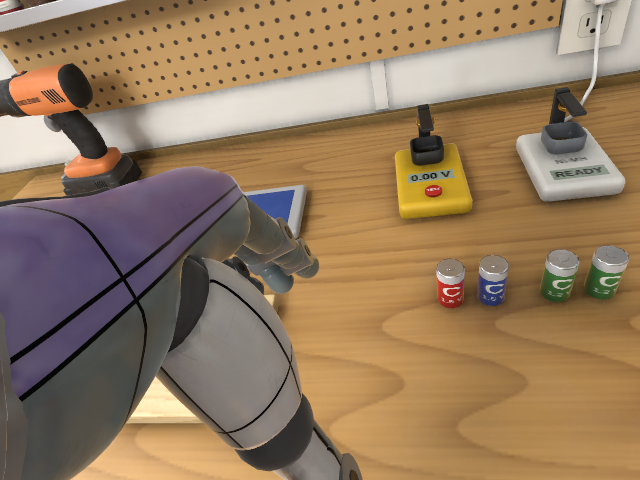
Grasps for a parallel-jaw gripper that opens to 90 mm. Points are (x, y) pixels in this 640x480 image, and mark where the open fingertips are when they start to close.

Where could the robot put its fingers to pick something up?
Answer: [[532, 254], [574, 310]]

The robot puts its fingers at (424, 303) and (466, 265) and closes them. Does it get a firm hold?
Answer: Yes

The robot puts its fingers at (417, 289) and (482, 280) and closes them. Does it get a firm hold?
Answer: No

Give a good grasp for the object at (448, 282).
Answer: [[435, 264], [460, 315]]

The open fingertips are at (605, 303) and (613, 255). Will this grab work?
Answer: Yes

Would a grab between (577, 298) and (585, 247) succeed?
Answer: No

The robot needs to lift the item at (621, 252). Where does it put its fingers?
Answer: [[574, 268], [634, 286]]

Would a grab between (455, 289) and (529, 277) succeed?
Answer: No

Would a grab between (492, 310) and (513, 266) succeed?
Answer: Yes

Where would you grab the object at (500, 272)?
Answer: [[472, 288], [511, 279]]

